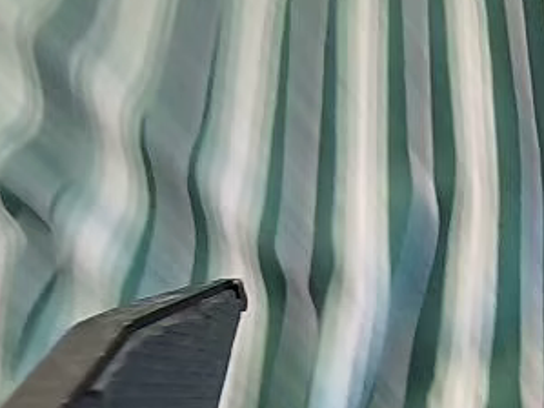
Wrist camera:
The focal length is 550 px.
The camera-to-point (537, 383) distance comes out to 15.5 centimeters.
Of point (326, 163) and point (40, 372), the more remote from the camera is point (326, 163).
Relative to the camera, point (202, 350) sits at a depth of 9.0 centimeters.
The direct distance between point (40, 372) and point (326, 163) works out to 16.1 centimeters.
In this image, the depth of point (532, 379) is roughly 15.6 centimeters.
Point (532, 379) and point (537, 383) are 0.2 centimeters apart.
